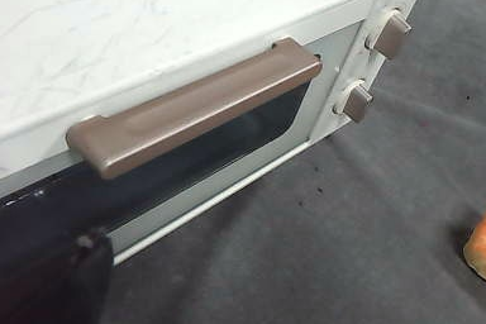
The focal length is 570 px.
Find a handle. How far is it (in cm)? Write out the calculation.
Position in the image: (194, 108)
Endpoints: (187, 85), (206, 132)
Span in pixels = √((206 − 187)² + (132 − 85)²) = 51 px
Real span ≈ 2.6 cm
Depth = focal length × real span / span in pixels = 570 × 2.6 / 51 = 29.1 cm
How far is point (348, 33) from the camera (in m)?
0.396
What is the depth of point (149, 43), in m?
0.271
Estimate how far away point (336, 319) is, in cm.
42.9
